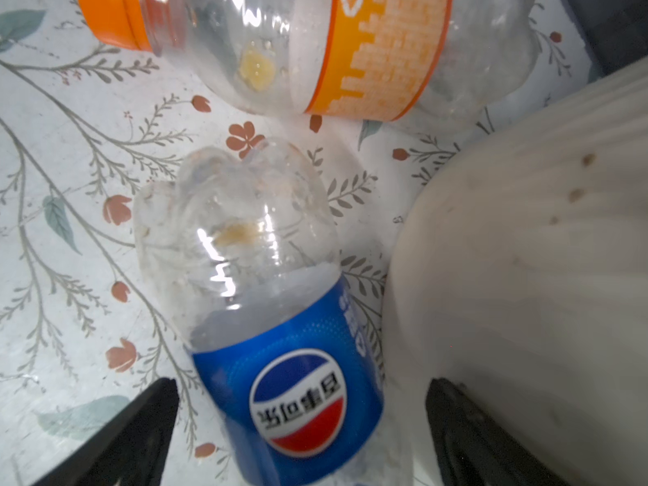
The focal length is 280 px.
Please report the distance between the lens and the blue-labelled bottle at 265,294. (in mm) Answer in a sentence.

The depth of the blue-labelled bottle at 265,294 is 70 mm.

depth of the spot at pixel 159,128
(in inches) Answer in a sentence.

Looking through the camera, the spot at pixel 159,128 is about 4.4 in away.

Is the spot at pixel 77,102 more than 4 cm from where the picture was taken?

yes

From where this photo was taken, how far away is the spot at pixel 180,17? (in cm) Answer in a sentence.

The spot at pixel 180,17 appears at a camera distance of 7.9 cm.

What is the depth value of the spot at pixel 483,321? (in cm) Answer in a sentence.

The distance between the lens and the spot at pixel 483,321 is 8.7 cm.

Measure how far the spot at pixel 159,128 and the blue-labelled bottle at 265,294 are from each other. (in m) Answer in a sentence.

The vector from the spot at pixel 159,128 to the blue-labelled bottle at 265,294 has a length of 0.091 m.

